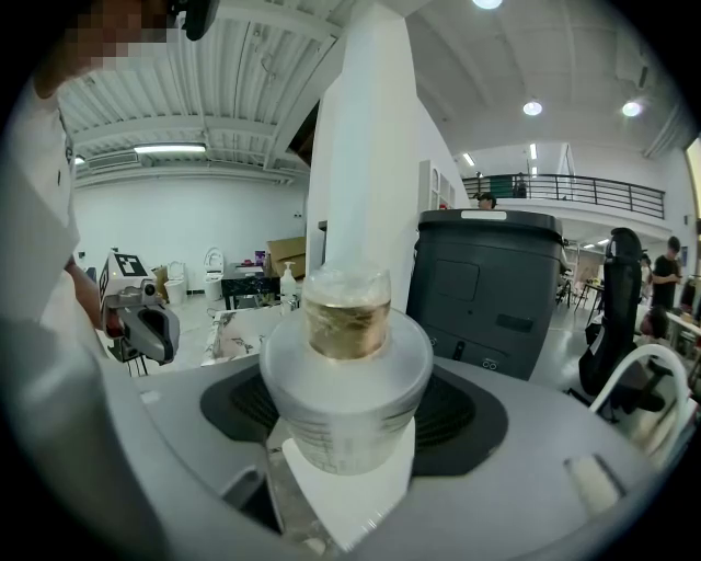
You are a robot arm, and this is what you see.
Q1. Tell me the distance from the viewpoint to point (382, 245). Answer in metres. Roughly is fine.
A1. About 0.49m

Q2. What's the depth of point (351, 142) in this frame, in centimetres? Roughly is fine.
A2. About 45cm

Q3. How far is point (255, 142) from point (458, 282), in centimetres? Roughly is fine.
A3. About 360cm

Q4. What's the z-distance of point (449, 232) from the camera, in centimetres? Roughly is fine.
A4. About 52cm

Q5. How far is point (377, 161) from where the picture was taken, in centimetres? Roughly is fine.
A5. About 42cm

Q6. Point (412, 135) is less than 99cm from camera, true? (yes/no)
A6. Yes

